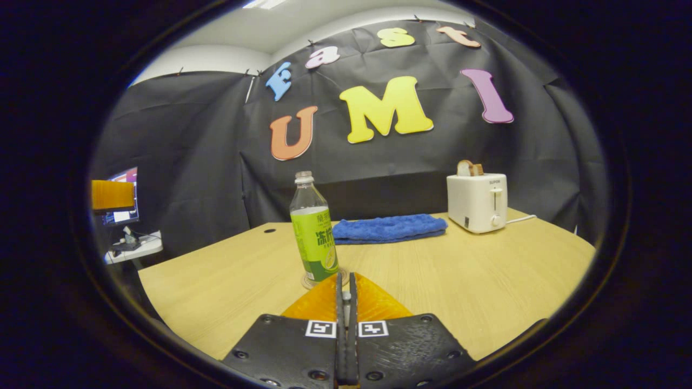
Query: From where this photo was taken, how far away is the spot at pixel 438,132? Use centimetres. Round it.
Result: 56 cm.
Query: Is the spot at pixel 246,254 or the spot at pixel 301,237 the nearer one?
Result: The spot at pixel 301,237.
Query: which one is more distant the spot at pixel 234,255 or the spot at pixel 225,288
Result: The spot at pixel 234,255.
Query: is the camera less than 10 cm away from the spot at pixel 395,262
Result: No.
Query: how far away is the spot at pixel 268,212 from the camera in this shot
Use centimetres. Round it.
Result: 105 cm.
